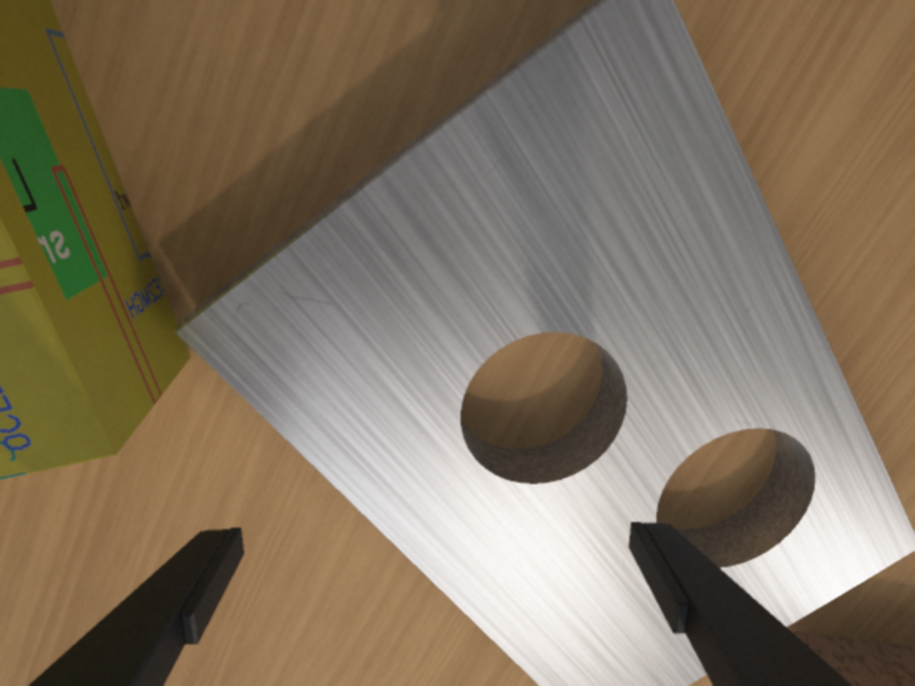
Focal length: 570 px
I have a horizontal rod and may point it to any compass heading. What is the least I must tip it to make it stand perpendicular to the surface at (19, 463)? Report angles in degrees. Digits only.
90
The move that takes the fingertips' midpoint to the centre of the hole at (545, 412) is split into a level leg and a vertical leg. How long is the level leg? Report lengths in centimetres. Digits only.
3.1
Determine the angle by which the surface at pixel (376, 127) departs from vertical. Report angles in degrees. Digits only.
90
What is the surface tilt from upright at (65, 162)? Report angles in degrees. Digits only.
0
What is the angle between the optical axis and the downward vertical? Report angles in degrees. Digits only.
23
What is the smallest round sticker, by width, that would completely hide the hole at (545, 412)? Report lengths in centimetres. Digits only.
4.0
